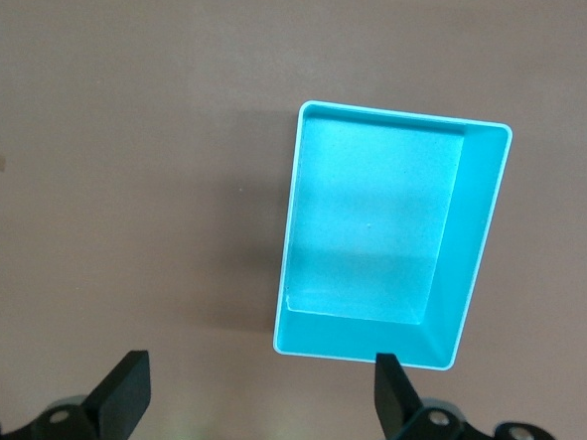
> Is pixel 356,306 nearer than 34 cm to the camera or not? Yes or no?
No.
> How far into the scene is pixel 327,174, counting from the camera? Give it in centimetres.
Approximately 54.3 cm.
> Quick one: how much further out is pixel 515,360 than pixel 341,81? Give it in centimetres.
Approximately 10.5 cm.
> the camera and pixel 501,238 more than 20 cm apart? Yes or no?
Yes.
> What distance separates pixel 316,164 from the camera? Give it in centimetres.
Approximately 54.0 cm.
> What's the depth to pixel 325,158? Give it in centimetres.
Approximately 53.8 cm.
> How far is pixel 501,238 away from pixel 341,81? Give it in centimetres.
Approximately 32.7 cm.
